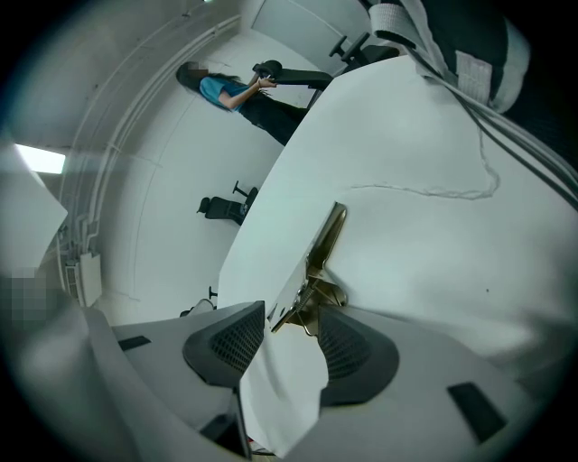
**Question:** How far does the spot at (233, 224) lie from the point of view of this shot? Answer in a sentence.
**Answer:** The camera is separated from the spot at (233, 224) by 2.32 m.

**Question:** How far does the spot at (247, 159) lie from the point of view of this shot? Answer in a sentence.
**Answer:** The camera is separated from the spot at (247, 159) by 2.19 m.

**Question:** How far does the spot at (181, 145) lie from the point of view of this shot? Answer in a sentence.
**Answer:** The camera is separated from the spot at (181, 145) by 1.61 m.

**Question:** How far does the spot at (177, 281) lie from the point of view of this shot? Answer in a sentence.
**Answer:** The camera is separated from the spot at (177, 281) by 1.97 m.

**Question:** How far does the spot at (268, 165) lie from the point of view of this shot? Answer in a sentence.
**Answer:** The camera is separated from the spot at (268, 165) by 2.42 m.

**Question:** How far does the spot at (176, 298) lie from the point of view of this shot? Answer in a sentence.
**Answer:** The camera is separated from the spot at (176, 298) by 1.99 m.

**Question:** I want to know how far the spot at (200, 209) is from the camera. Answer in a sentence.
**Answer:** In camera coordinates, the spot at (200, 209) has a depth of 1.87 m.

